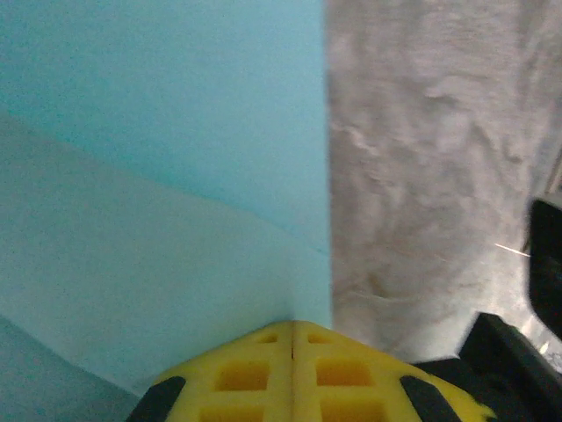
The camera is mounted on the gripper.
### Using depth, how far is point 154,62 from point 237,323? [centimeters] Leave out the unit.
5.5

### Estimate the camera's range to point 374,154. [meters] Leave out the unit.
0.097

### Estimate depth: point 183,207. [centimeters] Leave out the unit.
6.2

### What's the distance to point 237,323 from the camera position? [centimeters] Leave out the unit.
7.8

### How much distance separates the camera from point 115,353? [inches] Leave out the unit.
2.4

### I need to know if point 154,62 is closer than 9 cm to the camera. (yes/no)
Yes

